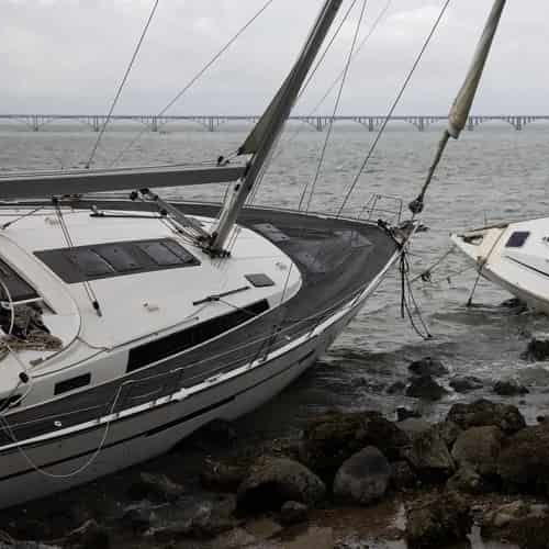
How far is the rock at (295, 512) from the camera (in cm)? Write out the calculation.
Opposite edges: (278, 512), (308, 512)
True size ~ 36.3 cm
Apparent size = 308 - 278 = 30 px
Focal length ~ 1000 px
Depth = focal length * true size / apparent size = 1000 * 36.3 / 30 = 1210.0 cm
